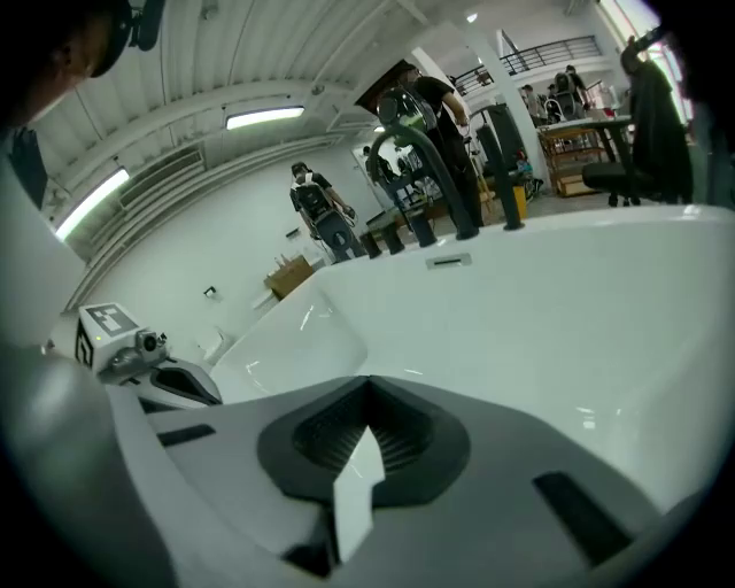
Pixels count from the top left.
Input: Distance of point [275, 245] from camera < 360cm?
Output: Yes.
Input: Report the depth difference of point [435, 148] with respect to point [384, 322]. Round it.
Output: Approx. -34cm.
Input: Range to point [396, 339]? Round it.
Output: Approx. 59cm.
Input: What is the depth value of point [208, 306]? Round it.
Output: Approx. 207cm.
